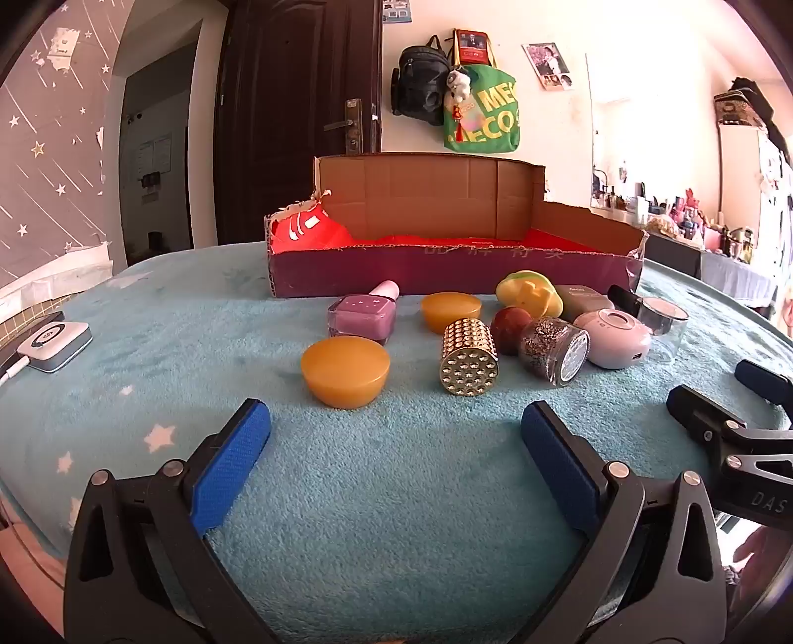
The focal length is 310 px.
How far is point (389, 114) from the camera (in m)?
1.093
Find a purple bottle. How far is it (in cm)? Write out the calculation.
Pixel: (367, 316)
Endpoints: (332, 304), (395, 313)
Span in the image = sqrt((395 - 332)**2 + (313 - 304)**2) = 64 px
Physical span ~ 3.7 cm
Distance = focal length * physical span / span in the image = 310 * 3.7 / 64 = 17.9 cm
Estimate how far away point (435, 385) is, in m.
0.134
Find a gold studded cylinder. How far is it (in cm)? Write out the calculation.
Pixel: (469, 363)
Endpoints: (441, 354), (497, 360)
Span in the image = sqrt((497 - 441)**2 + (360 - 354)**2) = 56 px
Physical span ~ 2.3 cm
Distance = focal length * physical span / span in the image = 310 * 2.3 / 56 = 12.7 cm
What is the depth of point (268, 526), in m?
0.066
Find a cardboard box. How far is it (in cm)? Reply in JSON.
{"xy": [425, 222], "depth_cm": 46.4}
